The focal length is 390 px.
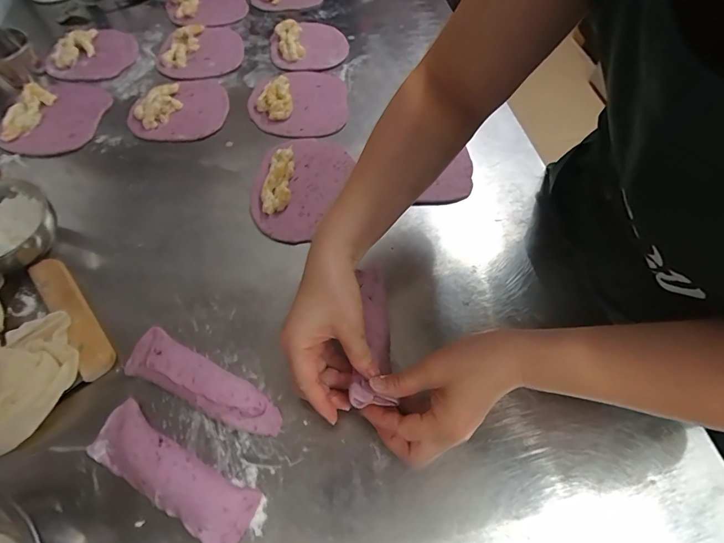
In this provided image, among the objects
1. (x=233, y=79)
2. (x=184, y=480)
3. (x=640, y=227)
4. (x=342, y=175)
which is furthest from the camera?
(x=233, y=79)

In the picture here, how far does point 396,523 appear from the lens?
31.2cm

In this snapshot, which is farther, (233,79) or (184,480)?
(233,79)

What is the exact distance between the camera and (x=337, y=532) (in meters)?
0.310

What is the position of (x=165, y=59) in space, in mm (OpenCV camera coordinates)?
(-303, -326, 598)

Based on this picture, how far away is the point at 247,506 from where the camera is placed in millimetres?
305

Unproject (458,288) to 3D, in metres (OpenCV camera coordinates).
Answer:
(0.108, 0.020, 0.437)

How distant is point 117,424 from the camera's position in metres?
0.330

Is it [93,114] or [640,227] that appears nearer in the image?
[640,227]

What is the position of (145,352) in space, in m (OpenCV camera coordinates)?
(-0.203, 0.076, 0.364)

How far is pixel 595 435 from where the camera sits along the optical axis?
0.348 m

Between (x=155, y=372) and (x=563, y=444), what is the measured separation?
1.206 feet

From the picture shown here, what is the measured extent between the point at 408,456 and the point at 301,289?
16.0 cm

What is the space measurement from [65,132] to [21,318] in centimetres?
27.1

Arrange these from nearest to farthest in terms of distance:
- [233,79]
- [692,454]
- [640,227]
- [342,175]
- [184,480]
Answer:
[640,227]
[184,480]
[692,454]
[342,175]
[233,79]

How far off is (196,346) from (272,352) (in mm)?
75

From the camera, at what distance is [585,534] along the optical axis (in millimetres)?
315

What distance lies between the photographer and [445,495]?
32.3cm

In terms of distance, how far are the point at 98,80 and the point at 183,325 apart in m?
0.444

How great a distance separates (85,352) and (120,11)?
2.203ft

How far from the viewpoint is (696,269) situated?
0.792ft

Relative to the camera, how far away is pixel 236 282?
426 millimetres

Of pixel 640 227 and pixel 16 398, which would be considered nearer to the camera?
pixel 640 227
